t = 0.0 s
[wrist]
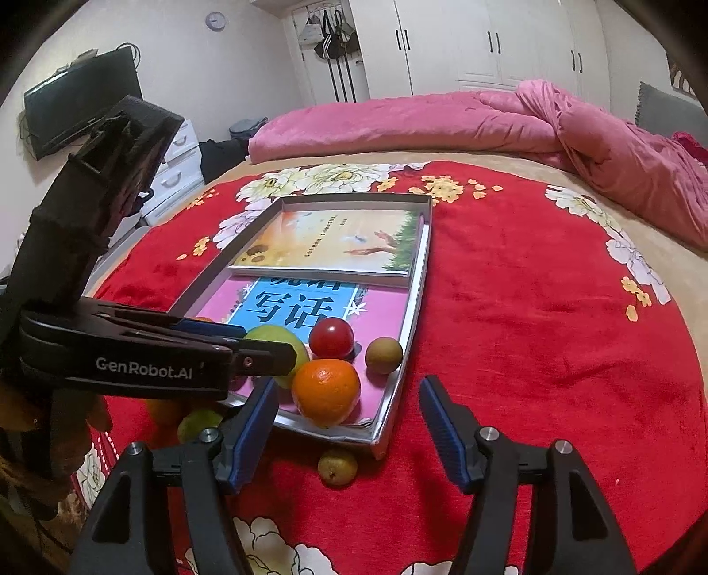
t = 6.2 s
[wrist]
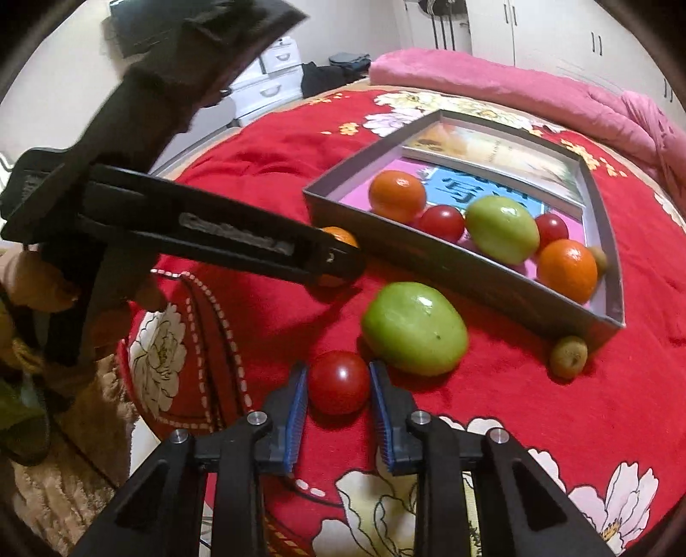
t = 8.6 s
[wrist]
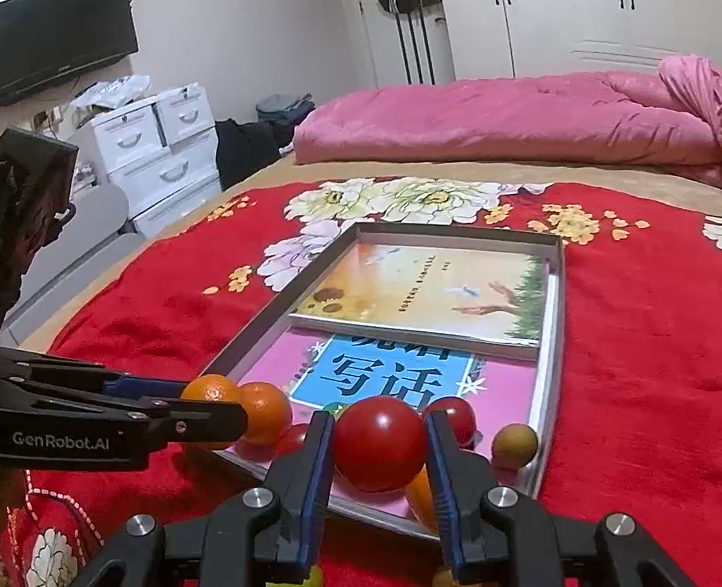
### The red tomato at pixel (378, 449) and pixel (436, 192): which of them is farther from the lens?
pixel (436, 192)

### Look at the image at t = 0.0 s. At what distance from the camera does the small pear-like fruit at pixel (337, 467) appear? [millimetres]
roughly 132 millimetres

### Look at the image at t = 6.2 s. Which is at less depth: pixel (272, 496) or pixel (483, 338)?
pixel (272, 496)

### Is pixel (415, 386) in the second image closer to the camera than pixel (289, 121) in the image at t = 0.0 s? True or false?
true

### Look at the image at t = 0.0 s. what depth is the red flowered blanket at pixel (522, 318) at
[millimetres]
roughly 187 millimetres

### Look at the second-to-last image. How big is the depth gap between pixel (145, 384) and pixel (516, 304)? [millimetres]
roughly 40 millimetres

